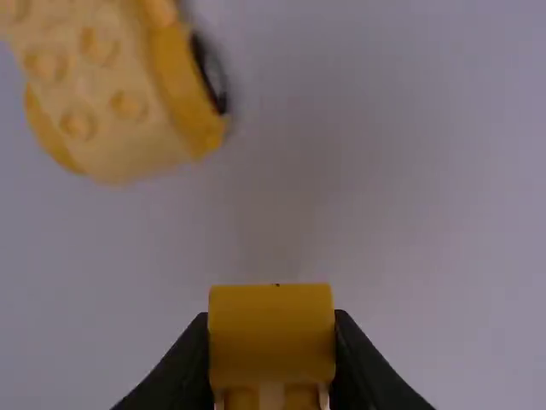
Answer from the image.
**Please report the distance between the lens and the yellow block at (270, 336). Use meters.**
0.077

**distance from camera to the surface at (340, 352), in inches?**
3.2

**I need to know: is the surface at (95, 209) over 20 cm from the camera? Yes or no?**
No.

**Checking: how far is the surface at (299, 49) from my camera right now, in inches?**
4.8

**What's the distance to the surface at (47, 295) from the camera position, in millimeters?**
164

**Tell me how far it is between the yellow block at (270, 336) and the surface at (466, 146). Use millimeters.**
116

